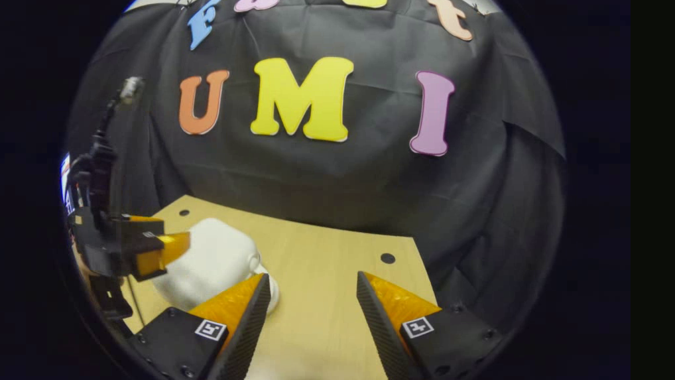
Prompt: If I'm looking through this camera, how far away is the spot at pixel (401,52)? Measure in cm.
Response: I'd say 55.9 cm.

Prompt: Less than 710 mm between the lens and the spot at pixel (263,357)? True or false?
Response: True

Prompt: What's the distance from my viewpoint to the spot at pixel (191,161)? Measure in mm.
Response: Maybe 808 mm.

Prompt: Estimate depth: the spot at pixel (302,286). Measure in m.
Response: The spot at pixel (302,286) sits about 0.519 m away.

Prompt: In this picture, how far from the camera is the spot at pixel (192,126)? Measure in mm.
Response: About 740 mm.

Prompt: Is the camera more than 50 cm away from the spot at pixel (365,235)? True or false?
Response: True

